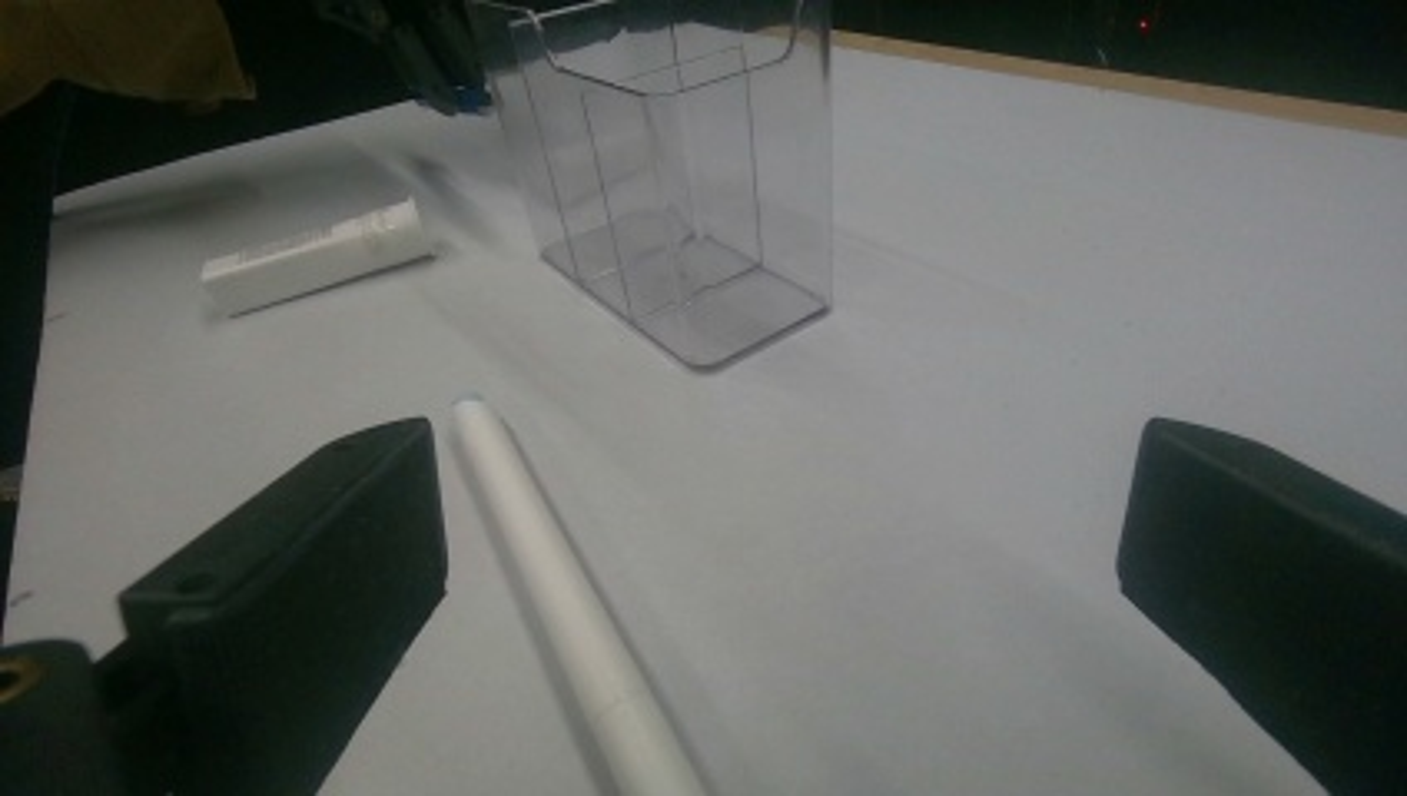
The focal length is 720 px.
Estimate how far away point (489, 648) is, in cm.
16.0
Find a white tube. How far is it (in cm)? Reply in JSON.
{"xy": [628, 721], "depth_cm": 13.4}
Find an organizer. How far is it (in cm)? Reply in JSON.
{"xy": [662, 150], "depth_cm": 18.5}
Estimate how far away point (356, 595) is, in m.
0.069
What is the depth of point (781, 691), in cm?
14.4
